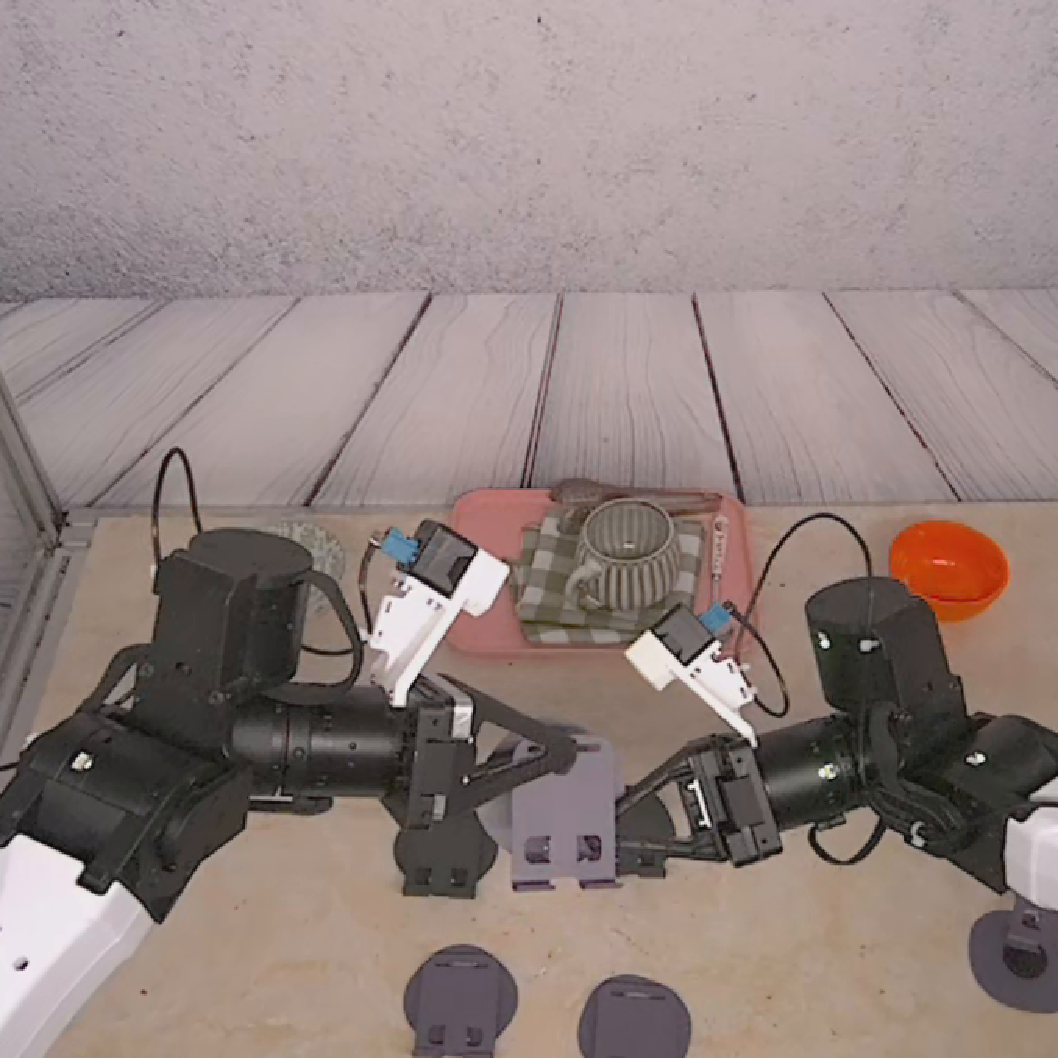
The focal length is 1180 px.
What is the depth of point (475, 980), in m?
0.901
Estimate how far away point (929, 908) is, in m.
0.946
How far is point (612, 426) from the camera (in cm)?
119.5
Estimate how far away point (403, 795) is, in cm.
56.4
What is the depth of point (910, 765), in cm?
63.5
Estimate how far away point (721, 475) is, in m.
1.245
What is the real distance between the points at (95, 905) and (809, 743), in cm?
38.8
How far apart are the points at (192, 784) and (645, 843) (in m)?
0.288
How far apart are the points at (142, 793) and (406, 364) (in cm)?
73.0
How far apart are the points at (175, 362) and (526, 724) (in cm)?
68.6
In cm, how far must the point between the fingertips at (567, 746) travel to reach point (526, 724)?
3.2
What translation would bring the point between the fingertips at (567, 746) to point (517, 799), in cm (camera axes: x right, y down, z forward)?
-2.7, 2.8, -0.4
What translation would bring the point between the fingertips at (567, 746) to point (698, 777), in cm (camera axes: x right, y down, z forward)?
7.4, 2.1, 2.7
